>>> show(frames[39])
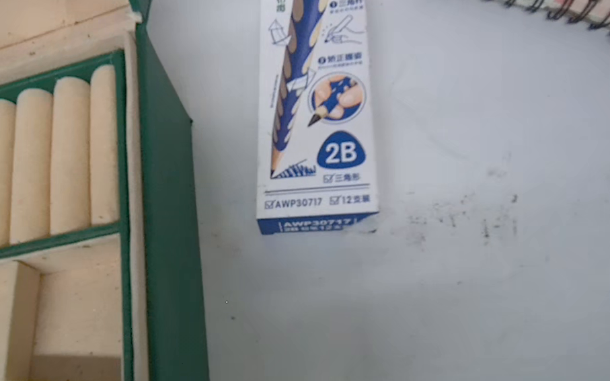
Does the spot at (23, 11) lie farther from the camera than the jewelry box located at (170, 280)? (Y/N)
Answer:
Y
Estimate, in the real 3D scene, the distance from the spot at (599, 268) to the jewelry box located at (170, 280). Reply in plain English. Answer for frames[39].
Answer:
I get 152 mm.
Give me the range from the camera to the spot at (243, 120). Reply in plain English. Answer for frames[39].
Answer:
221 mm from the camera.
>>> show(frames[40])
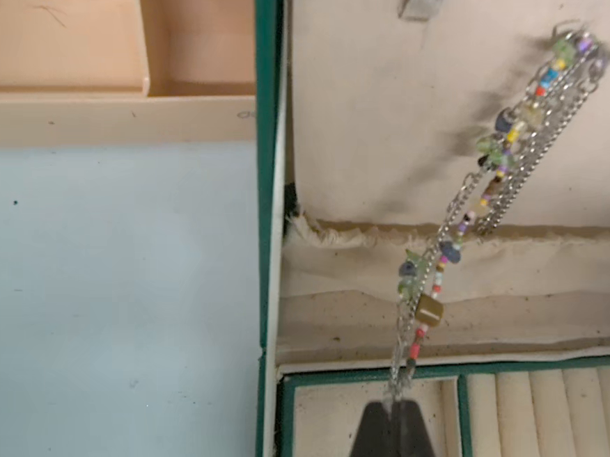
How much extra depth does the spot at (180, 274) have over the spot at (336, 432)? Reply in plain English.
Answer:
It's 55 mm deeper.
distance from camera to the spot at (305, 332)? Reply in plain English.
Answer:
About 185 mm from the camera.
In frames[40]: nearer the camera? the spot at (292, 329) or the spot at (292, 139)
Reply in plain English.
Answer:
The spot at (292, 139), it seems.
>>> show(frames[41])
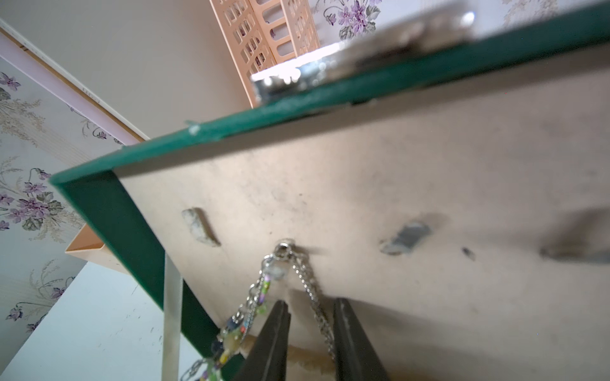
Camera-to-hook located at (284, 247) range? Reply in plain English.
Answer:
About 84 mm.
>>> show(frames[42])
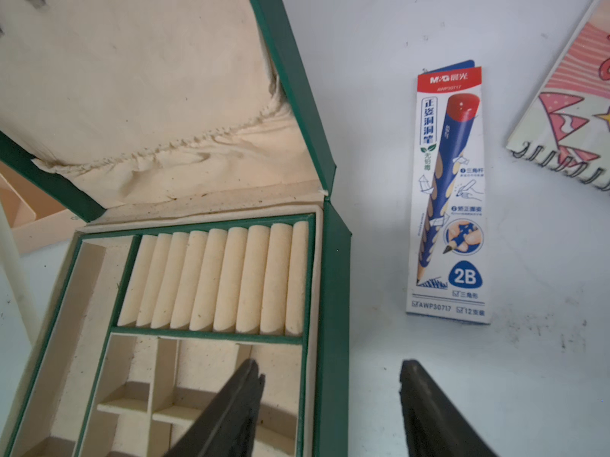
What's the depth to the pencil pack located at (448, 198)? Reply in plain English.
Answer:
Somewhere near 171 mm.
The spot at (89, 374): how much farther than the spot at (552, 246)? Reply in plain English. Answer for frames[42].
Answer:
It's 45 mm farther away.
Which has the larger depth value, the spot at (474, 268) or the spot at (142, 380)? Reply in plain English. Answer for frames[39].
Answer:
The spot at (474, 268) is the more distant one.
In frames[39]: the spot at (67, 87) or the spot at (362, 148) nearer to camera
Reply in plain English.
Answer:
The spot at (67, 87) sits closer.
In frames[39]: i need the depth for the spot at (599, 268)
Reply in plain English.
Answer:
About 185 mm.
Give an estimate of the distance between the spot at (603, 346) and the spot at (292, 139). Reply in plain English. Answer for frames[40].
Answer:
Approximately 157 mm.
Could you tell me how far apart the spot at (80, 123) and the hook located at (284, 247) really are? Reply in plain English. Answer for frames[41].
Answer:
About 625 mm, straight-line.
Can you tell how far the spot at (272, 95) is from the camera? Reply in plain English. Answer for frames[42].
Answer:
Looks like 138 mm.
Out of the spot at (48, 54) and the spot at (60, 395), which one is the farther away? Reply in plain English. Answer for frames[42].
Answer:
The spot at (60, 395), I'd say.
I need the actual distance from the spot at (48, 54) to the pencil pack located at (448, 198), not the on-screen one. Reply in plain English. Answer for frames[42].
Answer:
approx 249 mm
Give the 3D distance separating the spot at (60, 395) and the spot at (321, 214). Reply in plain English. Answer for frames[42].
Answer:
Roughly 226 mm in a straight line.
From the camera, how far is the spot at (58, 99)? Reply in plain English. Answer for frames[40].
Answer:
Its depth is about 207 mm.
